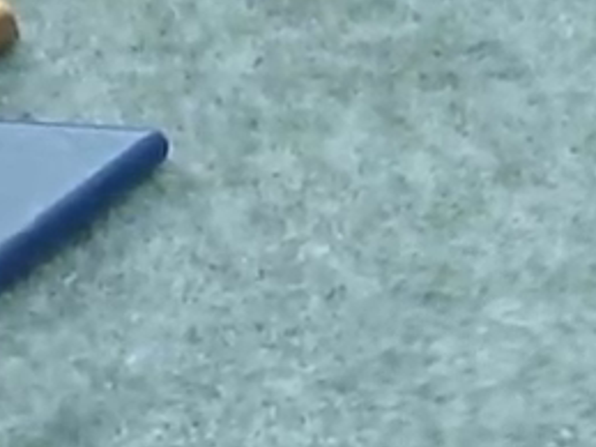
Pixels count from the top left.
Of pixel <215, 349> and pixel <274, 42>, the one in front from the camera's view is pixel <215, 349>.
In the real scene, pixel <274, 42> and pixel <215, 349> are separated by 5.8cm, point to point.
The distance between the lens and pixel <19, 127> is 16.7cm.
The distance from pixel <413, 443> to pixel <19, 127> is 7.9cm.
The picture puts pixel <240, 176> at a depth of 17.6cm.
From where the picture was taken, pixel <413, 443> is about 15.5cm away.
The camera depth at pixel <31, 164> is 16.4cm.
